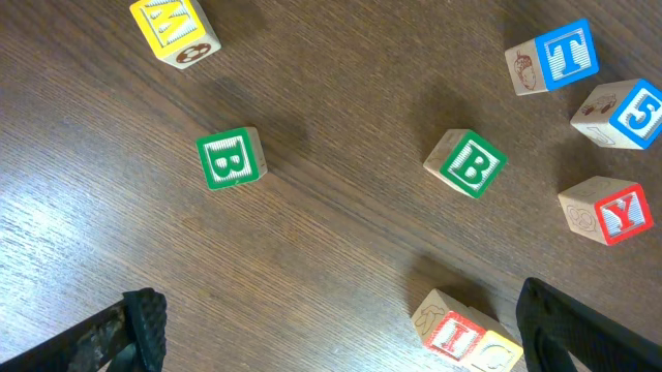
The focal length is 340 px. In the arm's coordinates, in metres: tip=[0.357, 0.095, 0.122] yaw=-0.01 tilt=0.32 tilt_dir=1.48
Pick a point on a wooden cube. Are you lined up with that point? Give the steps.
Wooden cube: at (603, 203)
Where the gripper would land: (324, 210)
Offset right in the image: about 0.167 m
Offset up in the image: about 0.012 m
Image right, in the arm's axes = (cos(yaw), sin(yaw)) = (cos(-0.01), sin(-0.01)) = (1.000, -0.010)
Image up, in the arm's axes = (-sin(yaw), cos(yaw)) = (0.010, 1.000)
Move = offset right * image right + offset up * image up = 0.167 * (1.000, -0.010) + 0.012 * (0.010, 1.000) = (0.167, 0.010) m
Target = tip + move = (0.357, 0.095) + (0.167, 0.010) = (0.524, 0.105) m
Distance to move = sqrt(0.167^2 + 0.010^2) = 0.167 m
Lined up (within 0.02 m)? 0.167 >= 0.02, so no
